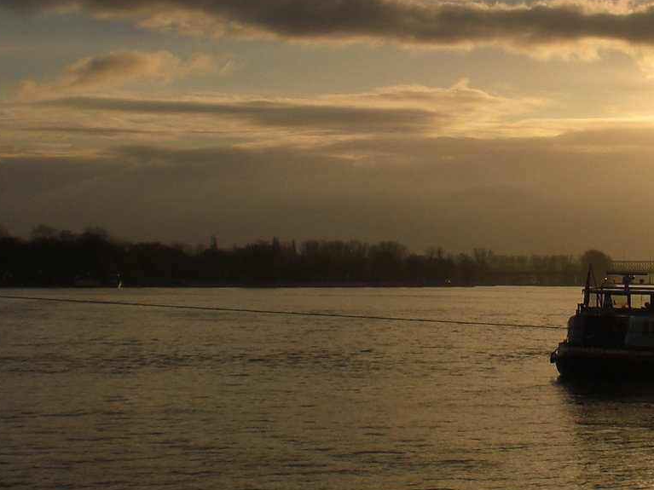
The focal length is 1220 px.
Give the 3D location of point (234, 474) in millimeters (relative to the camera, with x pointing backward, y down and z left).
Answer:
(-26209, 4844, 1898)

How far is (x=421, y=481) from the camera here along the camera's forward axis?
961 inches

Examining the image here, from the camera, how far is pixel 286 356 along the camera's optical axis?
67850mm

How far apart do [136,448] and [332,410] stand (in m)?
10.4

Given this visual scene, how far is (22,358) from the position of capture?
65941 millimetres

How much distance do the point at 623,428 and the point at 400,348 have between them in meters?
39.7

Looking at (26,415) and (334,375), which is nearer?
(26,415)

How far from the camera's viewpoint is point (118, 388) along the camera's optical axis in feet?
159

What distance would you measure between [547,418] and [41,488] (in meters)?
17.3

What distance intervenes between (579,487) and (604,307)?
33.1 metres

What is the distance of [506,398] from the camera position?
146 ft

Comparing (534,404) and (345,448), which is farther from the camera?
(534,404)

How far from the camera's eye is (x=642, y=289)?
5548 cm

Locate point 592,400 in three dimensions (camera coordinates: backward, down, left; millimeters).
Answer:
(-44439, 5802, -9835)

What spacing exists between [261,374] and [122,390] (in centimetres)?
953

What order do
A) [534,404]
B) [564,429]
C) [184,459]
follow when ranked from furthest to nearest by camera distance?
[534,404] > [564,429] > [184,459]

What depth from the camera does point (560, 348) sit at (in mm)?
51061

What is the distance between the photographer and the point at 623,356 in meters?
50.5

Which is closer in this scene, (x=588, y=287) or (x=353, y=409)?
(x=353, y=409)

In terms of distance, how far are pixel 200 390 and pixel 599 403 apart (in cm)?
1520

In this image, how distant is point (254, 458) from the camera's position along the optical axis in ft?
94.7

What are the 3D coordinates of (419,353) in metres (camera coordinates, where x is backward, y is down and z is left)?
(-70.47, 6.29, -5.35)

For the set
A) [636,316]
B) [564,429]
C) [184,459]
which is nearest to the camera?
[184,459]
